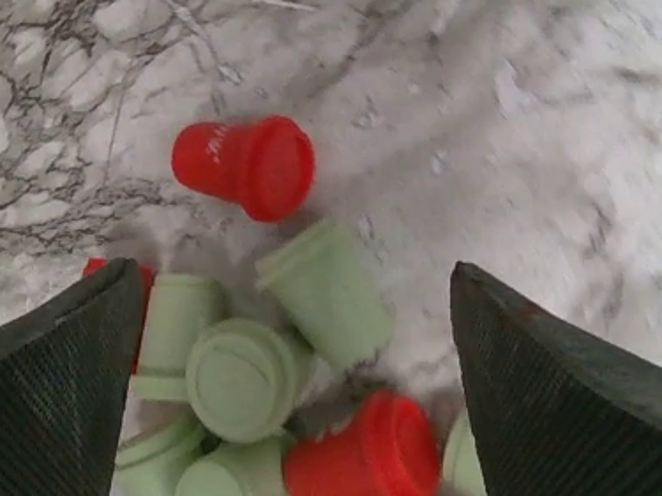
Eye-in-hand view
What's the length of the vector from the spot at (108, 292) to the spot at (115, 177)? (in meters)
About 0.162 m
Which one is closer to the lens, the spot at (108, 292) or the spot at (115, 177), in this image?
The spot at (108, 292)
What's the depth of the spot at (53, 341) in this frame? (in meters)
About 0.098 m
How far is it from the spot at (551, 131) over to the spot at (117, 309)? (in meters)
About 0.154 m
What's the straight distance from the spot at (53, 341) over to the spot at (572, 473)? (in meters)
About 0.071 m
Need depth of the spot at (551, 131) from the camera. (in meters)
About 0.223 m
